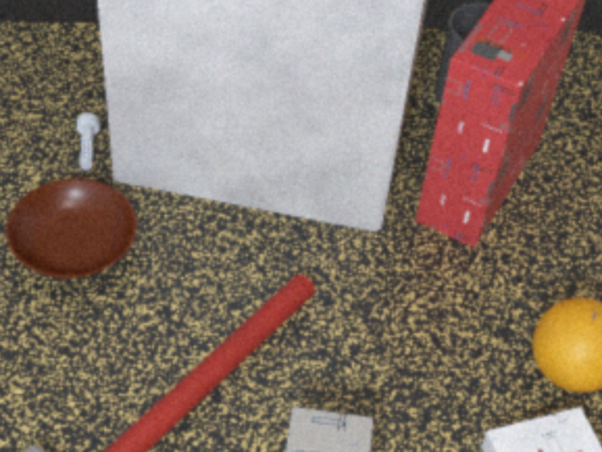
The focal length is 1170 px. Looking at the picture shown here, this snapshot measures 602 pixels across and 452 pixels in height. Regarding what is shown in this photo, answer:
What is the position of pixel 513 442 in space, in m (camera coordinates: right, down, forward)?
(0.177, 0.181, 0.969)

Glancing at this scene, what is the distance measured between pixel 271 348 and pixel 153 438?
0.480ft

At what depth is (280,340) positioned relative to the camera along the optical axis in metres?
1.05

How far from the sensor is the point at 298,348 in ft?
3.44

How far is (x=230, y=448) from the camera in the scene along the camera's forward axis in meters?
0.98

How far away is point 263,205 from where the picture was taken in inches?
45.21

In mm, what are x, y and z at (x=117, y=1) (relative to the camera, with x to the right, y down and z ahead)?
(-155, -189, 989)

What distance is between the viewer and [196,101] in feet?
3.48

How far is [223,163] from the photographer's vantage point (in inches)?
43.87

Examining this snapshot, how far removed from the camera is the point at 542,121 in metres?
1.19

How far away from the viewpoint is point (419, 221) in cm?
115.4
